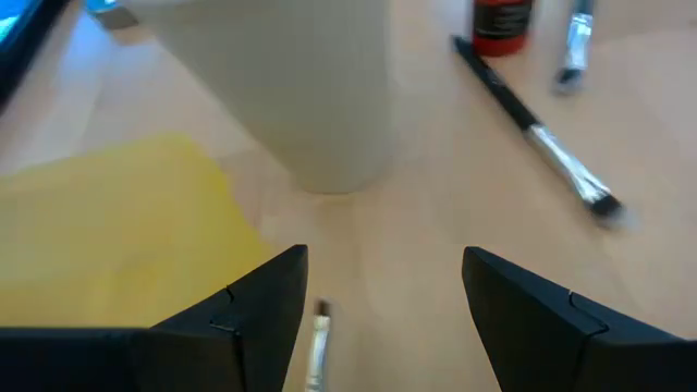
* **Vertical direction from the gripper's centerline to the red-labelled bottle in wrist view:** Up
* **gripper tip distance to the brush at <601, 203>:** 4 inches
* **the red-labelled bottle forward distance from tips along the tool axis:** 4 inches
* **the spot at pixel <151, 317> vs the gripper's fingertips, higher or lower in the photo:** Lower
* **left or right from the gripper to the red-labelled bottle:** Right
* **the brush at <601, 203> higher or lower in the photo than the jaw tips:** Higher
